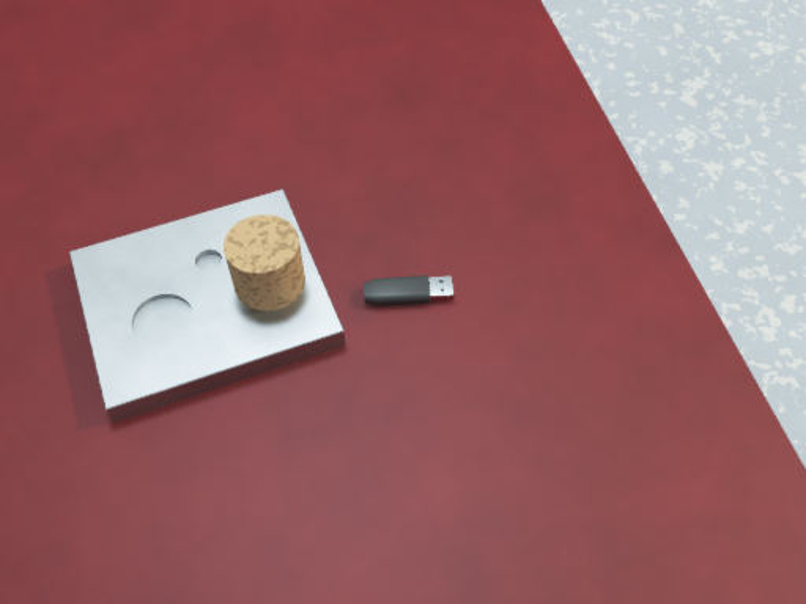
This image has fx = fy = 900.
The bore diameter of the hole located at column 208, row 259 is 0.014 m.
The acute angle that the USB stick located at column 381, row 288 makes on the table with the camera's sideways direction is 4°.
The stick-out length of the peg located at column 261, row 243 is 0.031 m.
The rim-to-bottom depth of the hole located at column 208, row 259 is 0.004 m.
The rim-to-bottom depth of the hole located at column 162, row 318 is 0.003 m.
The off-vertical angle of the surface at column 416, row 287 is 88°.
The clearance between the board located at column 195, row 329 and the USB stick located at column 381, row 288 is 0.017 m.
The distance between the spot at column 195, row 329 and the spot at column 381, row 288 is 0.094 m.
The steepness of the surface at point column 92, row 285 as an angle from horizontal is 0°.
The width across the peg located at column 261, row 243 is 0.036 m.
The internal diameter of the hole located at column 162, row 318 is 0.030 m.
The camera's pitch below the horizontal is 55°.
